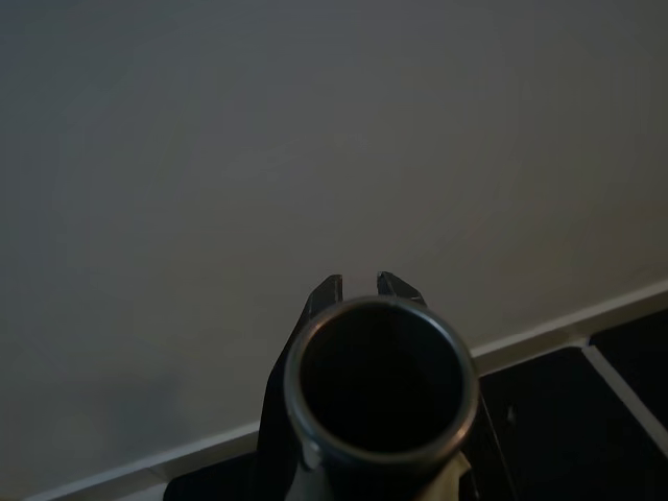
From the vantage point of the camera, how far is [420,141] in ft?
1.341

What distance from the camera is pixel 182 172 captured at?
36.1 centimetres

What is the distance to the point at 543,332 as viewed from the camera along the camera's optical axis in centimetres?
77.7

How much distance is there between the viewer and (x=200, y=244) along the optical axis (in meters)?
0.416

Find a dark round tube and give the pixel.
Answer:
(381, 391)

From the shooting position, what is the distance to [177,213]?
386 millimetres

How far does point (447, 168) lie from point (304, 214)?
158 mm

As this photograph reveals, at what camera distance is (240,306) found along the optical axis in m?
0.489

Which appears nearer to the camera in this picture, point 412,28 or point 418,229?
point 412,28

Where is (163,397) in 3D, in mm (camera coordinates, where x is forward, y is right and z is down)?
(574, -233, 199)

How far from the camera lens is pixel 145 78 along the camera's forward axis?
0.303m

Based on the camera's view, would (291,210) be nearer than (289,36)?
No

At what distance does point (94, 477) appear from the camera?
0.672 m

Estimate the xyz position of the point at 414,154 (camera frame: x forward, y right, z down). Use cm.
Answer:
(41.7, 8.2, -9.7)

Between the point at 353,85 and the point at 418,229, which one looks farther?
the point at 418,229

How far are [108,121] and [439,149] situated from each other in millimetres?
298

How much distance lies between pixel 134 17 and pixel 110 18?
0.015 m

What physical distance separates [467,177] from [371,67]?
0.176 metres
